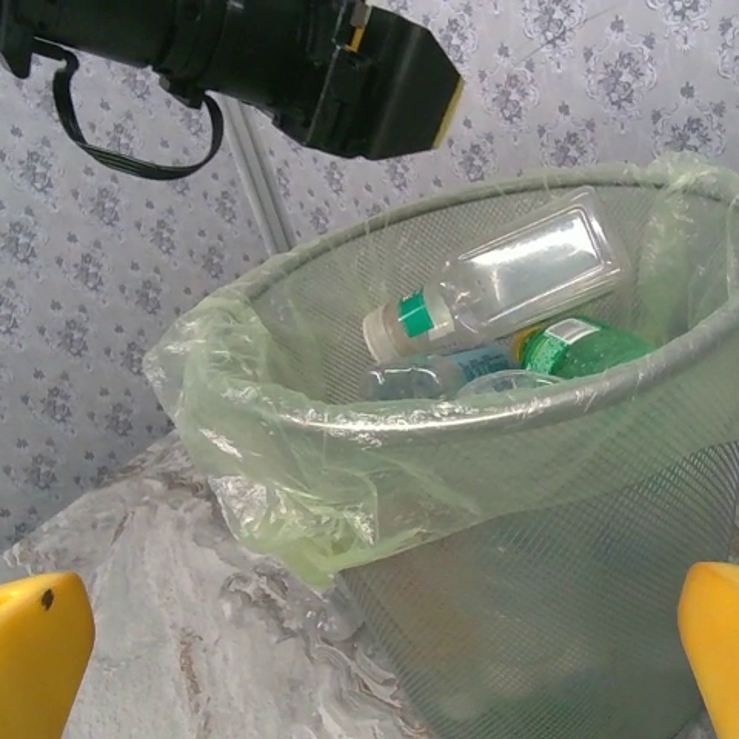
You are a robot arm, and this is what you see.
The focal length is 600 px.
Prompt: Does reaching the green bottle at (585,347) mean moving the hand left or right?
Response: Pretty sure it's right.

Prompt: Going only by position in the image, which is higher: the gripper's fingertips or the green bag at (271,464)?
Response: The green bag at (271,464) is higher in the image.

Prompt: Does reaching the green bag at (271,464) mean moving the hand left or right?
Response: Pretty sure it's left.

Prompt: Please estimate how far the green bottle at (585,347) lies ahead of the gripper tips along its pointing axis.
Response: Approximately 0.201 meters.

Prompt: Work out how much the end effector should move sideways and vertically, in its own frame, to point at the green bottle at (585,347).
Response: The gripper should go 0.101 meters right and 0.043 meters down.

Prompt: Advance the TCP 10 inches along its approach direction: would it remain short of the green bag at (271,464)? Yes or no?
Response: no

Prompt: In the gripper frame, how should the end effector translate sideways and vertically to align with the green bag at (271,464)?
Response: To center the green bag at (271,464) on the tool axis, the gripper moves 0.042 meters left and 0.059 meters down.

